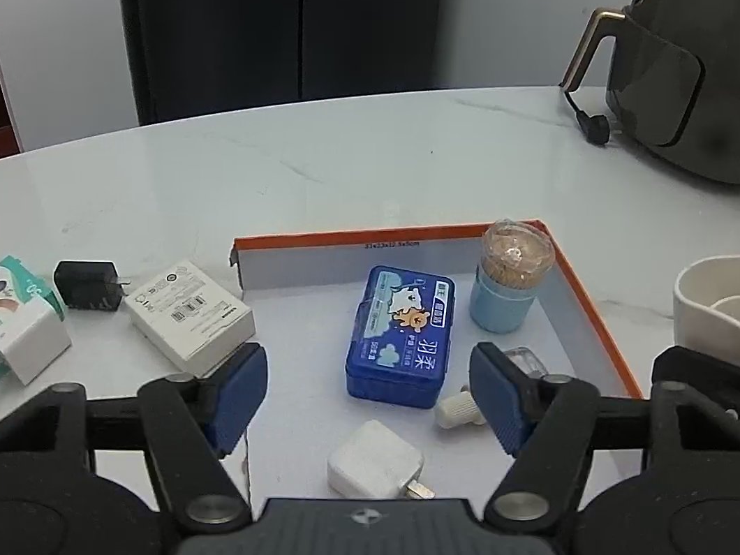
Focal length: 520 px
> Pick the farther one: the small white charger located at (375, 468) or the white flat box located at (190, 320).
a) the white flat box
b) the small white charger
a)
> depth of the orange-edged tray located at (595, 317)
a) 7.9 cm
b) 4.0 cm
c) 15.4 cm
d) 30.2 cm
d)
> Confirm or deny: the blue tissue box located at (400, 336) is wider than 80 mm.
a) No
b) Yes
a)
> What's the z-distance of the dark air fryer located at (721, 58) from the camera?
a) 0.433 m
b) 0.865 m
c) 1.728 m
a)
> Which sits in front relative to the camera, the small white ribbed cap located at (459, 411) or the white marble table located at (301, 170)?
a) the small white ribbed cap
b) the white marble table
a)
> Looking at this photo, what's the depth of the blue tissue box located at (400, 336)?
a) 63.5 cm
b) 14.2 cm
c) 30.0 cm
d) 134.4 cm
c)
